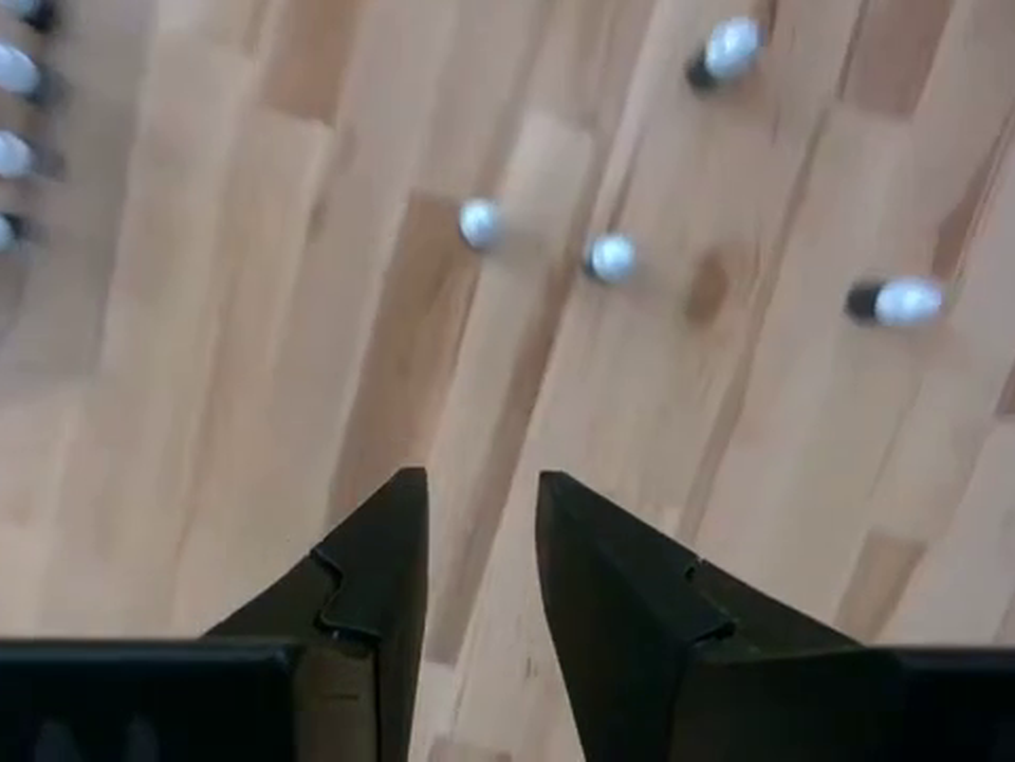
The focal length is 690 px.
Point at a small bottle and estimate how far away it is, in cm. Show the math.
Position in the image: (897, 303)
Opposite edges: (846, 302), (944, 302)
Apparent size = 944 − 846 = 98 px
Actual size ≈ 4.5 cm
Distance from the camera = focal length × actual size / apparent size = 690 × 4.5 / 98 = 31.7 cm
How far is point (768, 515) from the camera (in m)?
0.348
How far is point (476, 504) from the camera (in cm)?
34.9
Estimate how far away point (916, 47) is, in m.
0.316
